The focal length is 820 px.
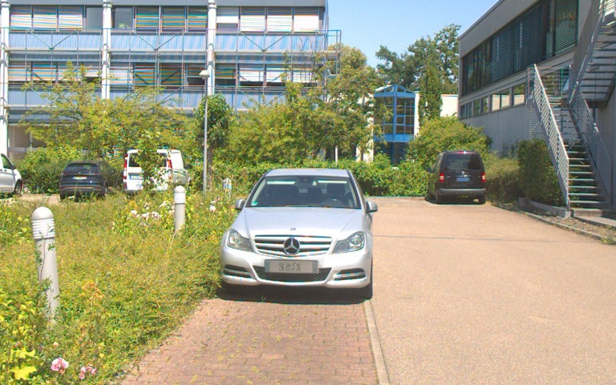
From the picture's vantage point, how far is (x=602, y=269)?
1290cm

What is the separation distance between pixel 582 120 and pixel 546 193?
2.33 m

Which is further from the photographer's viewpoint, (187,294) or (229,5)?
(229,5)

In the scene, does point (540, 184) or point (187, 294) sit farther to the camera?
point (540, 184)

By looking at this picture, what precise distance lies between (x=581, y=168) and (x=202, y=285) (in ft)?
62.6

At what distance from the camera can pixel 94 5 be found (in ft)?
149

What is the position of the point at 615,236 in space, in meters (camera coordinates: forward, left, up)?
(17.49, -6.33, -0.85)

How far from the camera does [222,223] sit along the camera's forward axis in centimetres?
1158

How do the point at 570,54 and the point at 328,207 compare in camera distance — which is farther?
the point at 570,54

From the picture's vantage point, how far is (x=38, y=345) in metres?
5.10

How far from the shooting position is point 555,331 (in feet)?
26.1

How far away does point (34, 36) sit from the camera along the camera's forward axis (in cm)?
4585

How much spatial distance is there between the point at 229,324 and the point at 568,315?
3.66 m

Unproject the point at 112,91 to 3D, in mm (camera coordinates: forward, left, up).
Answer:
(45870, 11123, 5511)

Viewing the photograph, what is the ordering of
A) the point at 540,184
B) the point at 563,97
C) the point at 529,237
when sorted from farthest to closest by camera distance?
the point at 563,97 → the point at 540,184 → the point at 529,237

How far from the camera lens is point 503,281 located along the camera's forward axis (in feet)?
36.8

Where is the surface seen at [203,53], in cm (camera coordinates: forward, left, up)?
(4557, 588, 744)

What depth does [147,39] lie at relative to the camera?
45.7 m

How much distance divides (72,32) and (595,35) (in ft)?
102

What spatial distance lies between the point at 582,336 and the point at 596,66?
2144 centimetres

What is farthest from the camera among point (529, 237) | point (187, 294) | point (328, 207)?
point (529, 237)

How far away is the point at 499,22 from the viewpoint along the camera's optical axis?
43998mm

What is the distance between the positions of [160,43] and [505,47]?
61.4 feet
